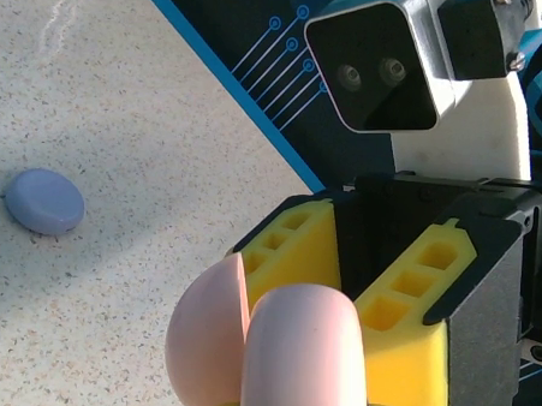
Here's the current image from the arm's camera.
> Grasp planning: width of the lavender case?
About 4.8 centimetres across.
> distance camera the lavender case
The lavender case sits about 30.9 centimetres away.
